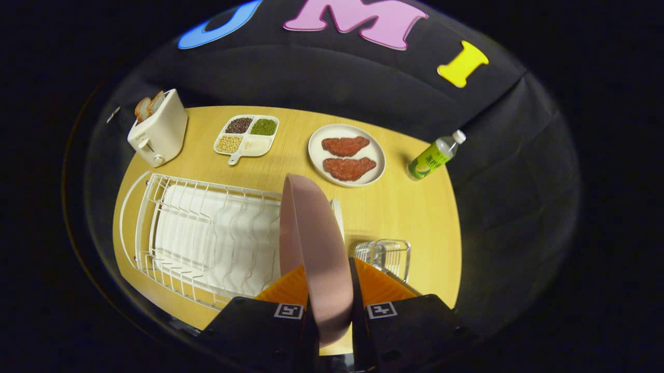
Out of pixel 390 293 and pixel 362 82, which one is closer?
pixel 390 293

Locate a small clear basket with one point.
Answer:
(386, 256)

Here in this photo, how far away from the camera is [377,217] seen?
37.2 centimetres

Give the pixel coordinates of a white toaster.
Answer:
[157, 129]

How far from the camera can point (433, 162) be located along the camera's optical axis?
0.36 m

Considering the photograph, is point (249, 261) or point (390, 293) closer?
point (390, 293)

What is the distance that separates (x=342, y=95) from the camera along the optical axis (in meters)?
0.46

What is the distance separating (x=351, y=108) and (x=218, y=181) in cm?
48.5

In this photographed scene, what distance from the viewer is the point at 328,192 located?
0.37m

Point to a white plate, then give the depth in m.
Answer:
(346, 154), 0.415 m

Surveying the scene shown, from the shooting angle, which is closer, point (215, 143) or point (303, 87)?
point (215, 143)

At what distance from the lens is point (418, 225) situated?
1.288ft

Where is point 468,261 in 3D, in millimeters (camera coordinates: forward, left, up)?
(526, -593, -354)

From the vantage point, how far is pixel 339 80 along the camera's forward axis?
15.79 inches

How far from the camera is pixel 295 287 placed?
0.09 m

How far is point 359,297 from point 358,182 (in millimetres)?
325

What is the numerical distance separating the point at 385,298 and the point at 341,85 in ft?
1.86

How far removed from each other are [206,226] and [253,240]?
10.9 centimetres

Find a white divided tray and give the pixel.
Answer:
[247, 135]

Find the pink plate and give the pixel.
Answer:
(316,243)

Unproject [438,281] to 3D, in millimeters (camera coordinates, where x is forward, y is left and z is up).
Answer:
(335, -274, -270)

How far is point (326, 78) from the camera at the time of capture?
39.3cm

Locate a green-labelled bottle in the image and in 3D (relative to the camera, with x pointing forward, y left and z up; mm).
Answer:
[434,155], at (350, -236, 104)
